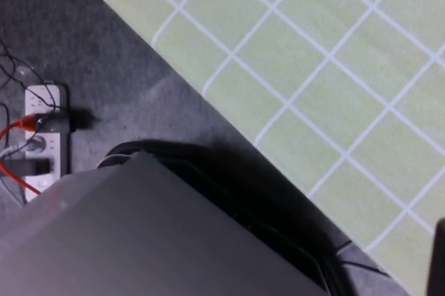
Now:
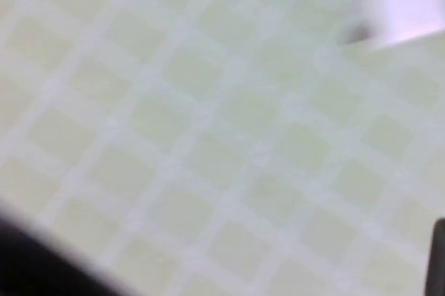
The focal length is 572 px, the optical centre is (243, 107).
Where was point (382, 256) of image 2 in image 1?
out of view
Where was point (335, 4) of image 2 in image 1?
out of view
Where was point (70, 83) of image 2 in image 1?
[358, 48]
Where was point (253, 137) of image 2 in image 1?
out of view
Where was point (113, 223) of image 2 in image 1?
[382, 205]
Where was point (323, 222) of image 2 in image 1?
out of view
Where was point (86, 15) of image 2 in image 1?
out of view
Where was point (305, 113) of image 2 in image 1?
out of view
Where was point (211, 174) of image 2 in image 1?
out of view
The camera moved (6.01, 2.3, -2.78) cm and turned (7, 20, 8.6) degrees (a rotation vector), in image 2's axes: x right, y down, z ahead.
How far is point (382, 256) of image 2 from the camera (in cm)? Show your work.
Match in image 1: out of view, so can't triangulate
Depth ~ 41.5 cm
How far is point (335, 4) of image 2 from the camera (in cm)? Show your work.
Match in image 1: out of view, so can't triangulate
Depth ~ 43.2 cm
